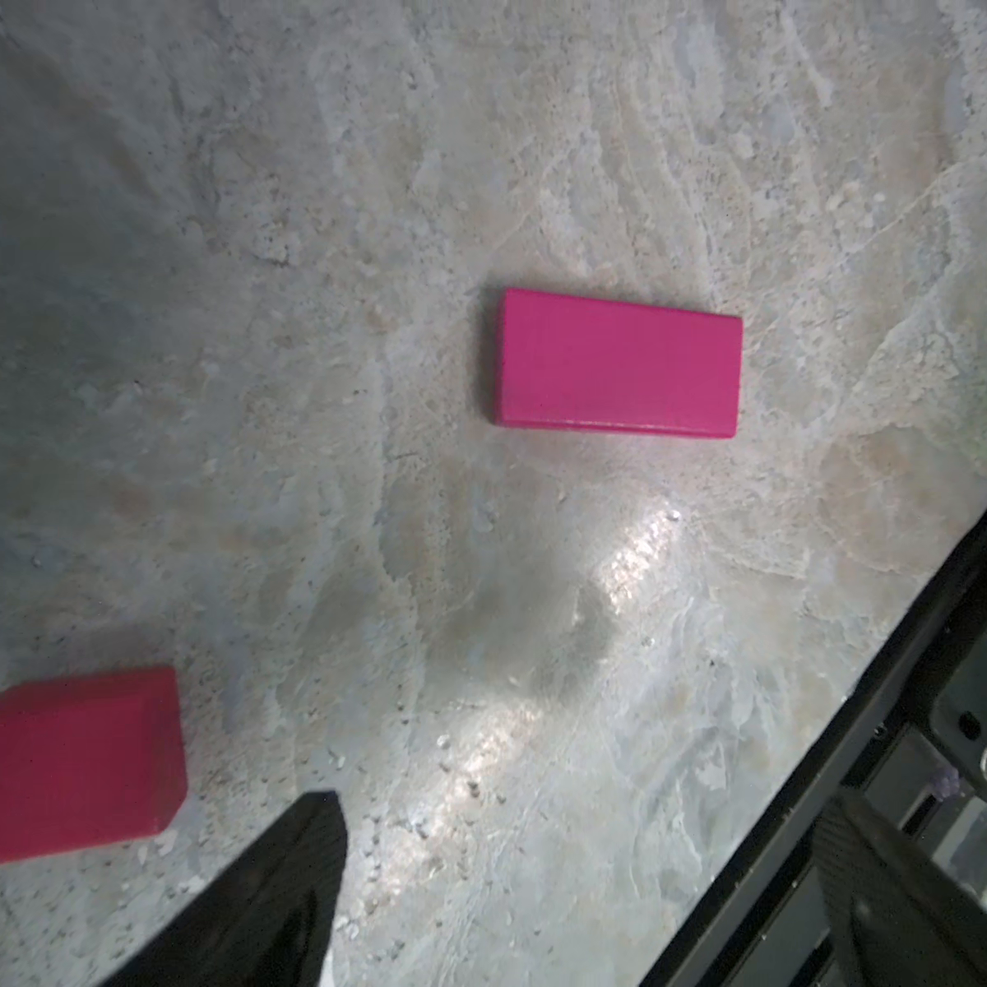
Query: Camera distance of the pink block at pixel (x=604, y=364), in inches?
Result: 5.2 in
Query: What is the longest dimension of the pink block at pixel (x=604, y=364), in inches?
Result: 2.4 in
